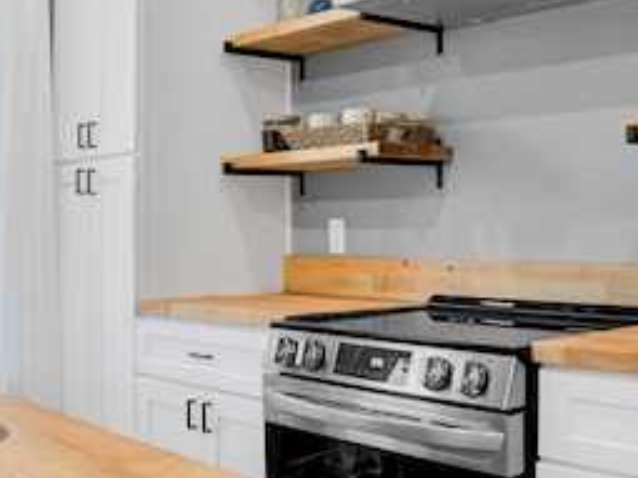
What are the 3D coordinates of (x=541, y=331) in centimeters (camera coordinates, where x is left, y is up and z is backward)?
(-52, -21, -242)

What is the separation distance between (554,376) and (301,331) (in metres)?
0.75

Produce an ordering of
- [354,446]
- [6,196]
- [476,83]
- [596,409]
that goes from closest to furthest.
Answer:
[596,409] < [354,446] < [476,83] < [6,196]

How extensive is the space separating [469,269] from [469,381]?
40.0 inches

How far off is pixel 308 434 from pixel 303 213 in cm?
133

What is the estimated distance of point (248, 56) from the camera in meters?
3.67

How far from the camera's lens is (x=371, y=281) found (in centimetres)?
341

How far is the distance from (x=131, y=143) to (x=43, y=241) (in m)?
0.61

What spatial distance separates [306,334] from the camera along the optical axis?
2.58 metres

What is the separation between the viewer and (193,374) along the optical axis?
3113mm

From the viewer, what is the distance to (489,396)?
81.8 inches

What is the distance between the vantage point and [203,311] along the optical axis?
3035mm

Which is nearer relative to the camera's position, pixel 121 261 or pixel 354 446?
pixel 354 446

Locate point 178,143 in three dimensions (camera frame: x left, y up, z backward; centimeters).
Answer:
(47, 32, -348)

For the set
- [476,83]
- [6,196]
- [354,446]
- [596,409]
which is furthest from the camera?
[6,196]

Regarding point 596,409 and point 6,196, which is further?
point 6,196

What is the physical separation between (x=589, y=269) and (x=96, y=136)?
1752mm

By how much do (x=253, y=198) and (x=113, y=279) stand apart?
56cm

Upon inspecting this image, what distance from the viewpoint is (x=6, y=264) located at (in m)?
3.69

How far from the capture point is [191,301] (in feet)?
10.7

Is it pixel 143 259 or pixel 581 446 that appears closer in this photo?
pixel 581 446

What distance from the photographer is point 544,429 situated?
2.07 meters

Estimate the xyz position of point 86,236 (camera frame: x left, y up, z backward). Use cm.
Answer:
(81, 1, -366)
